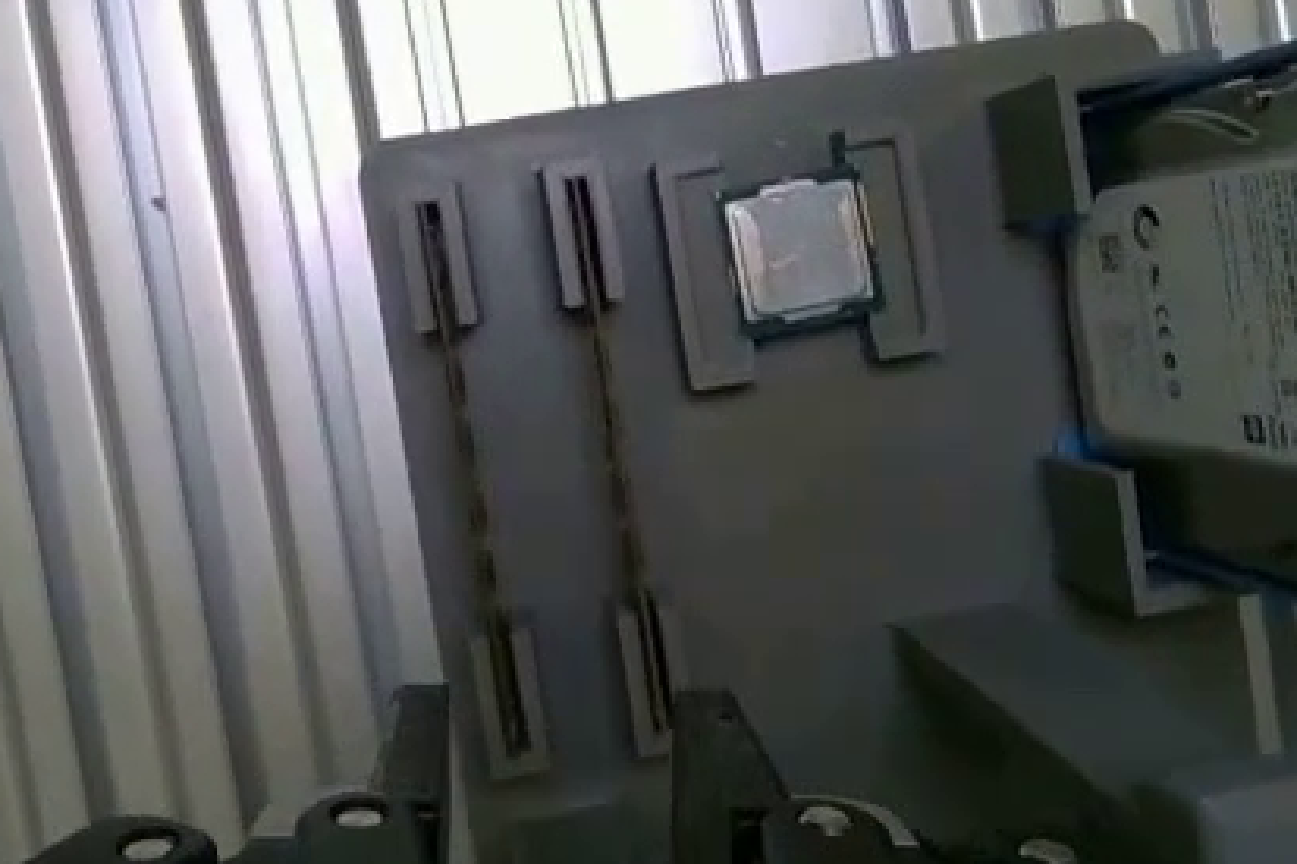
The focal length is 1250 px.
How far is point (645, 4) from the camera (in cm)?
31.9
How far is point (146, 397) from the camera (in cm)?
32.2
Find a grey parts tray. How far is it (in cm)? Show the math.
Location: (833, 485)
Edges: (420, 518), (1071, 414)
Size in pixels = √((1071 − 420)² + (518 − 414)²) = 659 px
Physical size ≈ 16.9 cm
Distance = focal length × physical size ÷ size in pixels = 1250 × 16.9 ÷ 659 = 32.1 cm
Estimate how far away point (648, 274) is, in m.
0.314
